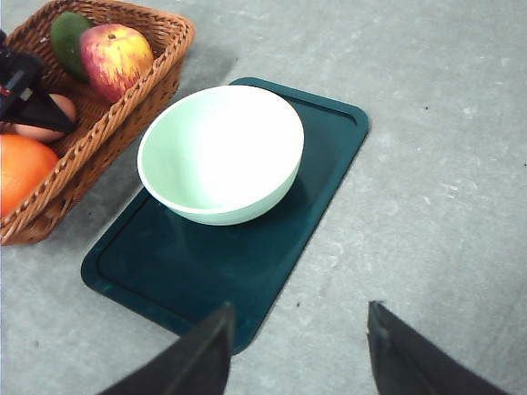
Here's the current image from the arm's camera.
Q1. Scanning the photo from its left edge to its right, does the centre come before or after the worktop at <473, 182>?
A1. before

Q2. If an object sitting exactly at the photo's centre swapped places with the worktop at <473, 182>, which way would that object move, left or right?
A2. right

